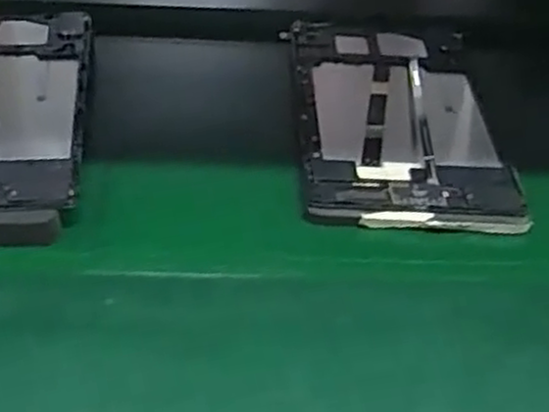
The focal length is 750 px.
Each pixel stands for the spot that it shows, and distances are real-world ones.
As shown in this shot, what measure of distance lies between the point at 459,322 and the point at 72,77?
33.4 cm

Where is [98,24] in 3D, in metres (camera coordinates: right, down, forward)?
(-0.162, -0.167, 0.683)

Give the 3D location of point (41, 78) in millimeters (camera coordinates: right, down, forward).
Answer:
(-180, -98, 572)

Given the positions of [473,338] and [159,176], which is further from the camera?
[159,176]

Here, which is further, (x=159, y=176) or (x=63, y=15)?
(x=63, y=15)

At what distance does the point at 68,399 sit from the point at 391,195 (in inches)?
9.96

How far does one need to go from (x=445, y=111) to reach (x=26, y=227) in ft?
1.09

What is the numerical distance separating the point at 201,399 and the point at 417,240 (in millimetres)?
195

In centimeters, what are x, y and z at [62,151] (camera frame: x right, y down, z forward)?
(-14.4, -3.7, 50.4)

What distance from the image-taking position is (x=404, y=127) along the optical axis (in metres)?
0.58

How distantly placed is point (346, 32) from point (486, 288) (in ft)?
0.96

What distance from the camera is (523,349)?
443 mm

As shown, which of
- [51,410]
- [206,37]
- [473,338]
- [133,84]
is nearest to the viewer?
[51,410]

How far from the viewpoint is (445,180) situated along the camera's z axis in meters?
0.53

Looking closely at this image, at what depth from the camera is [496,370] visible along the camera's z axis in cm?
43.0

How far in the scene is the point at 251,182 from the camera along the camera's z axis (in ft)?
1.75

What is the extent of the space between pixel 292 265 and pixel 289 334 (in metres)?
0.06

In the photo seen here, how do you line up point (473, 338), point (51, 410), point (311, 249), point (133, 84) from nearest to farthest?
1. point (51, 410)
2. point (473, 338)
3. point (311, 249)
4. point (133, 84)

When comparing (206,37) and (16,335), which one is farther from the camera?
(206,37)

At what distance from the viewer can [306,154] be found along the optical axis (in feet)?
1.80

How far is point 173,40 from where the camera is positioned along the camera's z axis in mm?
682

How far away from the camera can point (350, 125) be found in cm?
57.3

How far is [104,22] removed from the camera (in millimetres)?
686
